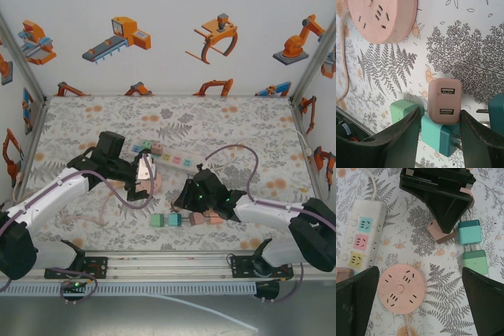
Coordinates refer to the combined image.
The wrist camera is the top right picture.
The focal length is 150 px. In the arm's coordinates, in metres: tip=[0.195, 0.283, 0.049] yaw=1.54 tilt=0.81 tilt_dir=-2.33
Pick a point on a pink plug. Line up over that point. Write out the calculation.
Pink plug: pixel (444, 101)
Where the gripper would land: (439, 112)
Offset right in the image ≈ 0.010 m
Offset up in the image ≈ 0.015 m
Image right, in the arm's axes = (cos(yaw), sin(yaw)) = (cos(1.54), sin(1.54)) = (0.031, 1.000)
Image up, in the arm's axes = (-sin(yaw), cos(yaw)) = (-1.000, 0.031)
Move = offset right × image right + offset up × image up = 0.010 × (0.031, 1.000) + 0.015 × (-1.000, 0.031) = (-0.015, 0.010) m
New position = tip + move = (0.195, 0.283) + (-0.015, 0.010) = (0.180, 0.293) m
Length of the move = √((-0.015)² + 0.010²) = 0.018 m
Lined up already (within 0.02 m)? 0.018 < 0.02, so yes
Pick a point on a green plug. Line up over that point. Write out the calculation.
Green plug: pixel (403, 111)
Where the gripper would land: (439, 112)
Offset right in the image ≈ -0.067 m
Offset up in the image ≈ -0.024 m
Image right, in the arm's axes = (cos(yaw), sin(yaw)) = (cos(1.54), sin(1.54)) = (0.031, 1.000)
Image up, in the arm's axes = (-sin(yaw), cos(yaw)) = (-1.000, 0.031)
Move = offset right × image right + offset up × image up = -0.067 × (0.031, 1.000) + (-0.024) × (-1.000, 0.031) = (0.022, -0.068) m
New position = tip + move = (0.195, 0.283) + (0.022, -0.068) = (0.217, 0.215) m
Length of the move = √(0.022² + (-0.068)²) = 0.071 m
Lined up already (within 0.02 m)? 0.071 ≥ 0.02, so no
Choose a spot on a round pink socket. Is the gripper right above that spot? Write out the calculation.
Round pink socket: pixel (384, 19)
Where the gripper would land: (439, 112)
Offset right in the image ≈ -0.082 m
Offset up in the image ≈ 0.087 m
Image right, in the arm's axes = (cos(yaw), sin(yaw)) = (cos(1.54), sin(1.54)) = (0.031, 1.000)
Image up, in the arm's axes = (-sin(yaw), cos(yaw)) = (-1.000, 0.031)
Move = offset right × image right + offset up × image up = -0.082 × (0.031, 1.000) + 0.087 × (-1.000, 0.031) = (-0.090, -0.079) m
New position = tip + move = (0.195, 0.283) + (-0.090, -0.079) = (0.105, 0.204) m
Length of the move = √((-0.090)² + (-0.079)²) = 0.120 m
Lined up (within 0.02 m)? 0.120 ≥ 0.02, so no
